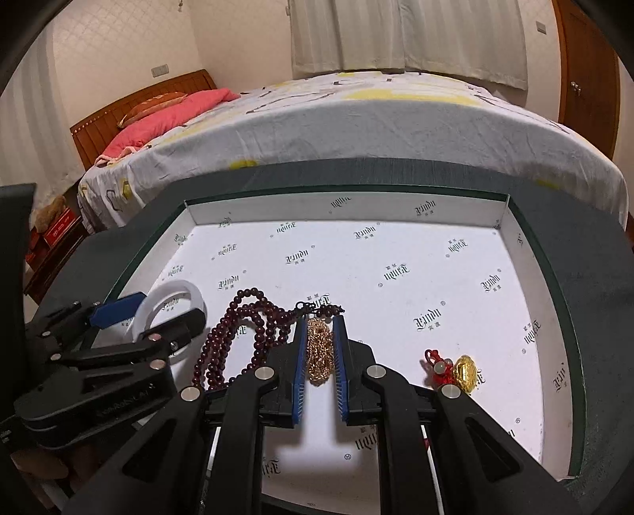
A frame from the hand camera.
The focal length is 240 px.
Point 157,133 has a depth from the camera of 0.830 m.
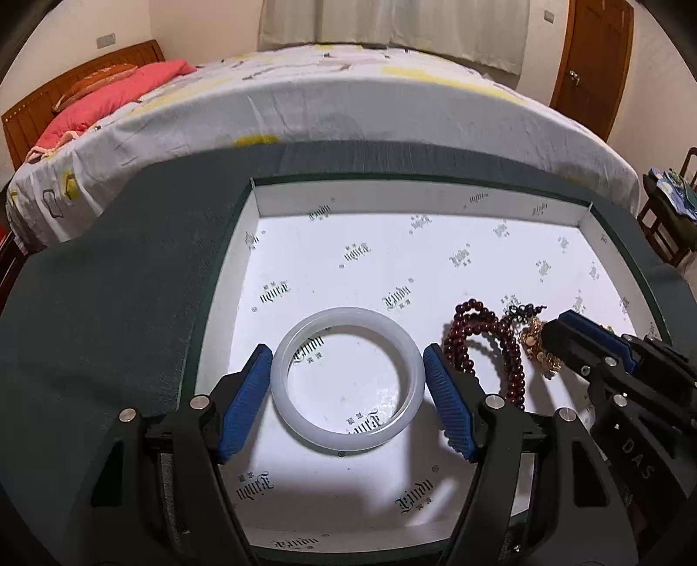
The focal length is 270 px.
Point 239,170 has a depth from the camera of 0.281 m.
